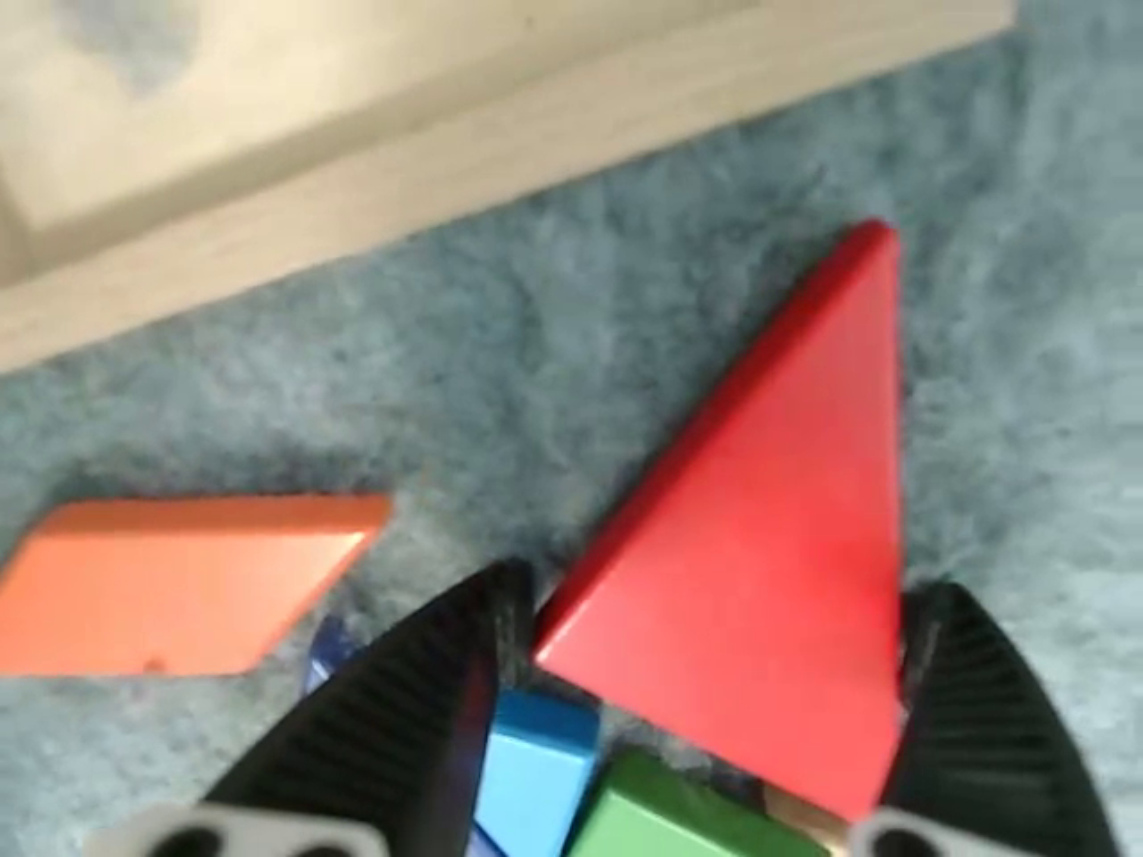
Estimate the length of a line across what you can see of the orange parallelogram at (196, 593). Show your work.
True size ~ 2.6 cm
Edges: (195, 497), (197, 674)
Apparent size = sqrt((197 - 195)**2 + (674 - 497)**2) = 177 px
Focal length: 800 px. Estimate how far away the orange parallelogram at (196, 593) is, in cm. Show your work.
Depth = focal length * true size / apparent size = 800 * 2.6 / 177 = 11.8 cm
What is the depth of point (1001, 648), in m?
0.098
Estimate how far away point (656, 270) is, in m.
0.096
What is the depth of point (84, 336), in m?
0.094
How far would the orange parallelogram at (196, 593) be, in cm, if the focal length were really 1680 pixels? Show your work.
Depth = focal length * true size / apparent size = 1680 * 2.6 / 177 = 24.7 cm
